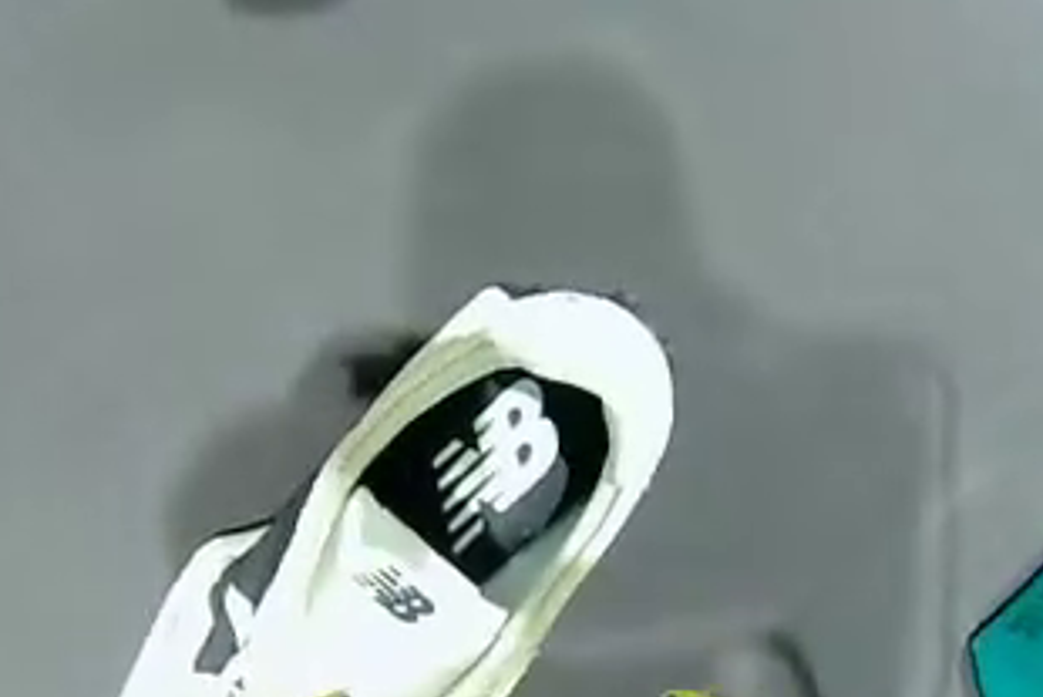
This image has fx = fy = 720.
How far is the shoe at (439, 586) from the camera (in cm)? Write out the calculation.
Physical size ≈ 8.1 cm
Opposite edges: (305, 490), (537, 656)
Apparent size = √((537 - 305)² + (656 - 490)²) = 285 px
Depth = focal length · physical size / apparent size = 720 · 8.1 / 285 = 20.5 cm
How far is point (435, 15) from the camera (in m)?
0.26
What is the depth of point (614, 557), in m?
0.29
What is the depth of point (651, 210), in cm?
28.1
